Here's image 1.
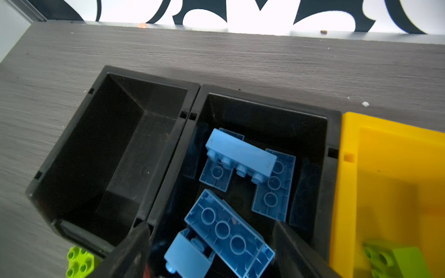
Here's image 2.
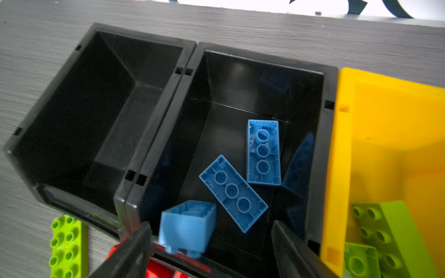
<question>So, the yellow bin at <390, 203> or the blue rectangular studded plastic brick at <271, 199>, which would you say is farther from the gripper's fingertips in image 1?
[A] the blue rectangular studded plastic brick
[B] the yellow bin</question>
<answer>B</answer>
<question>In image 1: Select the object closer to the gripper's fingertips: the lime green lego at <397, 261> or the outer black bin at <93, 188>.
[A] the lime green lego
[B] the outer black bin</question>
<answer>A</answer>
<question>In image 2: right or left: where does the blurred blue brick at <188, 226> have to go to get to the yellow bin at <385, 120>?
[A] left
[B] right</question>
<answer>B</answer>
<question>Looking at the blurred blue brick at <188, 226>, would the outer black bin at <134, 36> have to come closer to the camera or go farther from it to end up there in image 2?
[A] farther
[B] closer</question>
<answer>B</answer>
